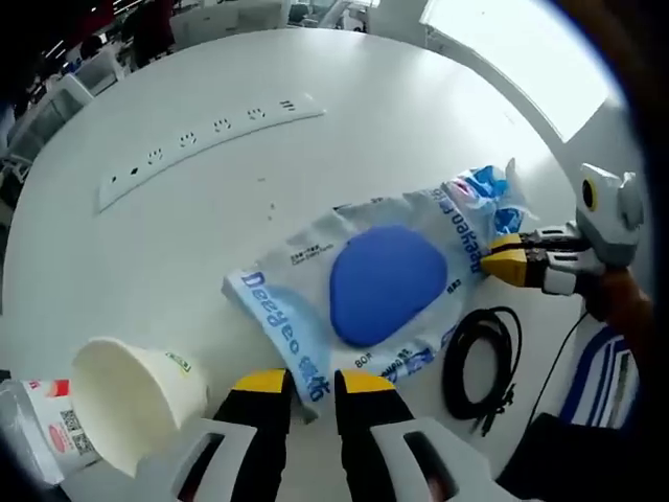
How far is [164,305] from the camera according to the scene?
0.14 metres

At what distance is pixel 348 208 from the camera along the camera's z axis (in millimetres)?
165

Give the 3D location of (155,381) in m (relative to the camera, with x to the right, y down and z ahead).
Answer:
(-0.067, 0.046, 0.061)

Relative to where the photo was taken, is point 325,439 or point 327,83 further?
point 327,83

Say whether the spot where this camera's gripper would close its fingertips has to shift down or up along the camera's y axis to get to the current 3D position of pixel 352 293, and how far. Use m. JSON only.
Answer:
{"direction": "up", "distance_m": 0.032}

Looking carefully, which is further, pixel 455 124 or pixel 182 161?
pixel 455 124

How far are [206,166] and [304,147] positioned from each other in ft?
0.33

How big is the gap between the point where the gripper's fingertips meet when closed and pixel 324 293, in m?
0.04

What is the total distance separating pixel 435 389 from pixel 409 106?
351 mm

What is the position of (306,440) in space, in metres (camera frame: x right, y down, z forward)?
(-0.012, 0.131, 0.128)

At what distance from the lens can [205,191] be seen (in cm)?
17.4

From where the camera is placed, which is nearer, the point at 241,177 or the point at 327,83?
the point at 241,177

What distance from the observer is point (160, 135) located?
7.46 inches

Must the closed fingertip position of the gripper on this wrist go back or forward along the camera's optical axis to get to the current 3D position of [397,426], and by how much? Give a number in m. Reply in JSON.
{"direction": "back", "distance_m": 0.068}

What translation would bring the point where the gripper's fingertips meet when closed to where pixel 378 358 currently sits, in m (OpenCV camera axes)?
(0.040, 0.011, 0.012)

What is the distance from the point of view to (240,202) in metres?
0.17

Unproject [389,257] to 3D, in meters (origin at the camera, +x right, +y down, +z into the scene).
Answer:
(0.049, -0.006, 0.160)

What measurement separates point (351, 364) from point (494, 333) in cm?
16.0

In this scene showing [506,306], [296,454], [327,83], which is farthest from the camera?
[327,83]

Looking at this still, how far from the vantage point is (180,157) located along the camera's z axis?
7.10 inches

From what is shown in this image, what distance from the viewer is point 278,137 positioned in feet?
0.65

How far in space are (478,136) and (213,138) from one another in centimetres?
39.0

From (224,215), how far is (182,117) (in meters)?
0.19

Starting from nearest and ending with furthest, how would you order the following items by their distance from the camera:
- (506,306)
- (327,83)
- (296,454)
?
1. (296,454)
2. (506,306)
3. (327,83)

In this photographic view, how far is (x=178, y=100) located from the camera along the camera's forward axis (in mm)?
211

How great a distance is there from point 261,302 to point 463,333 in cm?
16.8

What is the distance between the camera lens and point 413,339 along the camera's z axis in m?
0.15
